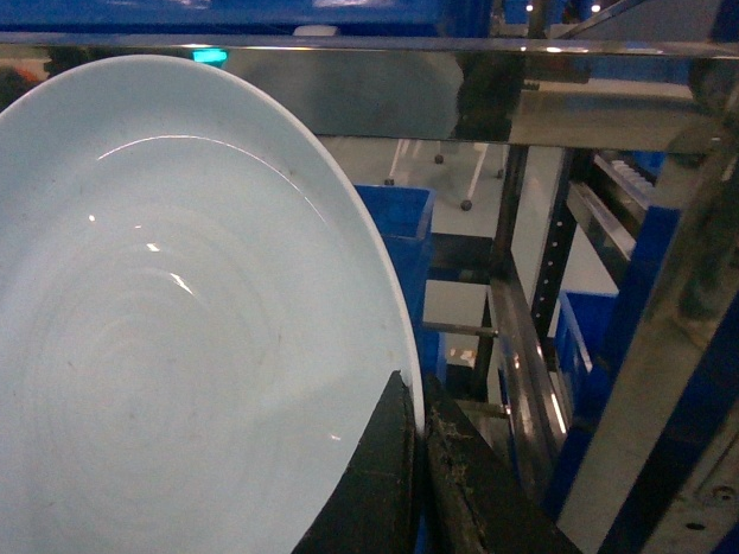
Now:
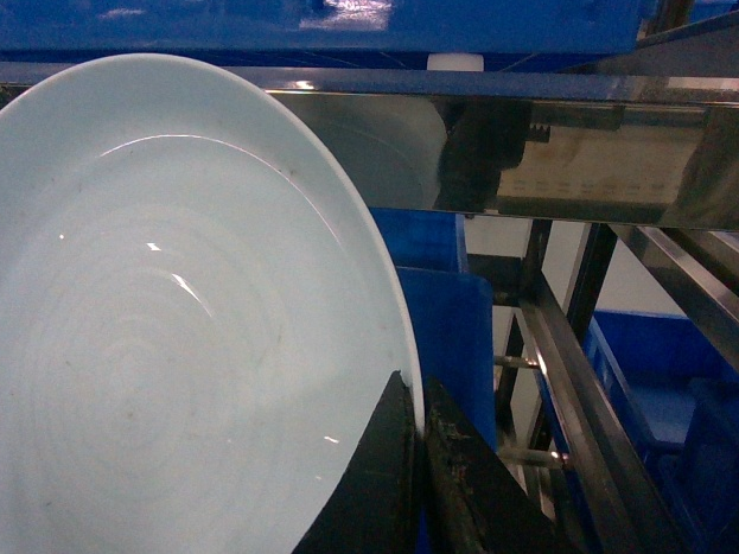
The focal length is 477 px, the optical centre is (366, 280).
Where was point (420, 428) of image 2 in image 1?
on the gripper
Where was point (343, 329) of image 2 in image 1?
moved
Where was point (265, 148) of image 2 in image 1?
moved
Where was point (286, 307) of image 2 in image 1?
moved
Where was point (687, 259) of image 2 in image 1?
[619, 230]
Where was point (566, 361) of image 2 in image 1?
[525, 334]
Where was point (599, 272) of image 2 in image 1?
[564, 253]
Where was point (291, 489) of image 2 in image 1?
moved
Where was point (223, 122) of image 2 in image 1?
moved
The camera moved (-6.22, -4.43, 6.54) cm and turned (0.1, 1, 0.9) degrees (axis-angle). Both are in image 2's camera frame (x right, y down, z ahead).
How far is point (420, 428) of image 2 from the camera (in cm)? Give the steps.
Match in image 1: it moves with the camera, so can't triangulate
Depth ≈ 8.5 cm
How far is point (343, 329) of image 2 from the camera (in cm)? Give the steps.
Match in image 1: it moved, so can't triangulate
Depth ≈ 10.3 cm
